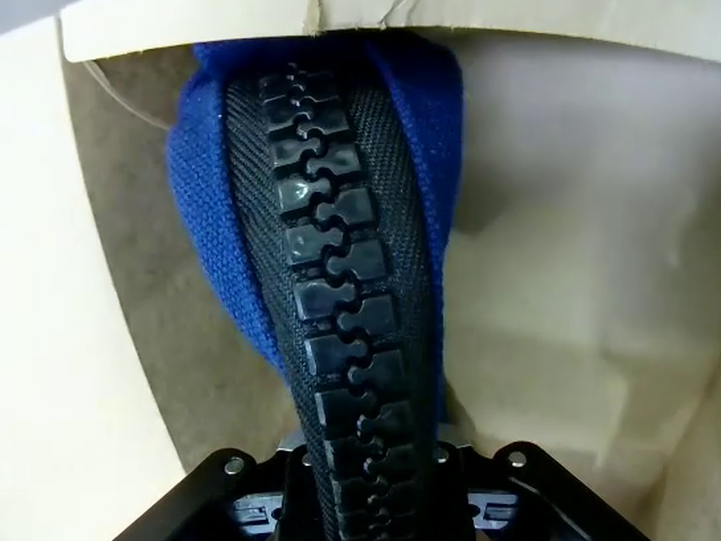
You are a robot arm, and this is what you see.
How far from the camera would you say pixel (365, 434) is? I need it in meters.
0.070

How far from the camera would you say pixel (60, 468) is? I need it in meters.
0.153

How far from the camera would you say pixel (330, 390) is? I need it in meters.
0.068

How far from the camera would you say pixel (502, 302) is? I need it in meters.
0.176

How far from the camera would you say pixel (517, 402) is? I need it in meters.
0.193

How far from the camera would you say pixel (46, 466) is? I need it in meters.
0.152

